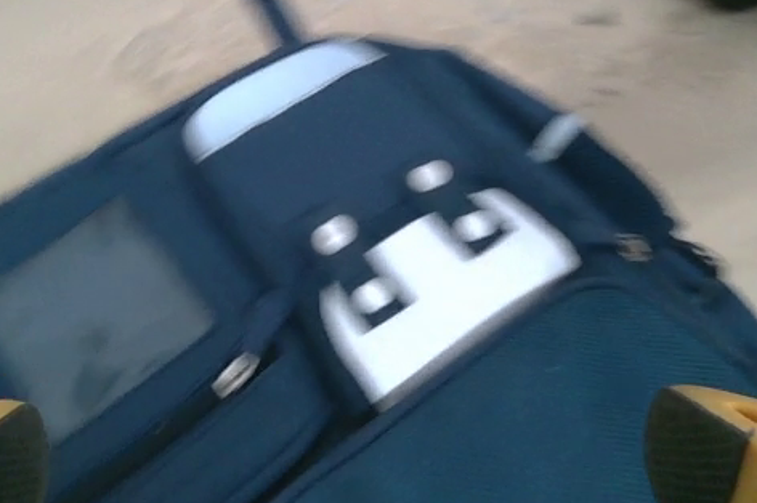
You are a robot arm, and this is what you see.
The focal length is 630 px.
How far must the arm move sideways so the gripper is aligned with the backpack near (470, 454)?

right 4.5 centimeters

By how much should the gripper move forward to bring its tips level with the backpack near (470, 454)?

around 9.3 centimeters

